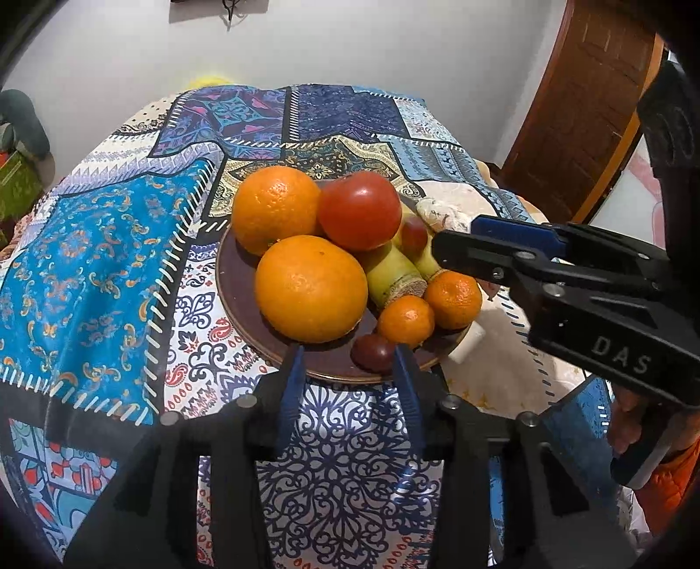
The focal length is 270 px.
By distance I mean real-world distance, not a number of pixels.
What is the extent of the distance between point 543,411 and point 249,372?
0.21 metres

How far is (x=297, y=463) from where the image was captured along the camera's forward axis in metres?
0.12

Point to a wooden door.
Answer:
(582, 110)

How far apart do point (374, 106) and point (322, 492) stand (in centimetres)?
55.0

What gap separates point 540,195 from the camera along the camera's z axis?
1.57 meters

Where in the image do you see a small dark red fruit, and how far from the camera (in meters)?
(373, 353), 0.139 meters

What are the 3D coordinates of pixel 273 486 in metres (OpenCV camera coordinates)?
(-0.040, 0.104, 0.104)

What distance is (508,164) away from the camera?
1775 mm

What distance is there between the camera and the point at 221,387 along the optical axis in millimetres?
130

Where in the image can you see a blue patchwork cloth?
[101, 245]

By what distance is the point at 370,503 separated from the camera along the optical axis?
10.6cm

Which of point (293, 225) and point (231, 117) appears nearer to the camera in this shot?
point (293, 225)

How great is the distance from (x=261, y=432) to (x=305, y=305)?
6.9cm

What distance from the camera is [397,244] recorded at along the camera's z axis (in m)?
0.18

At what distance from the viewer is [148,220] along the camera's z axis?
192 mm

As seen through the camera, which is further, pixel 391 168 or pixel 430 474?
pixel 391 168

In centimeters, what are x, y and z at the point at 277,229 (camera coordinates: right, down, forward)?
(-4.3, -3.1, 15.2)

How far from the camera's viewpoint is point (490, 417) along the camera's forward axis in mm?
70

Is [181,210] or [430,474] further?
[181,210]

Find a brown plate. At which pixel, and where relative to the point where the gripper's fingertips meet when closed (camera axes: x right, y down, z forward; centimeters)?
(232, 280), offset (-7.7, -3.6, 3.4)

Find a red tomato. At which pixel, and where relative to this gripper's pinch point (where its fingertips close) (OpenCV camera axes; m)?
(360, 210), offset (0.005, -0.074, 0.012)

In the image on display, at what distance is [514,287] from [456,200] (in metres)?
0.25
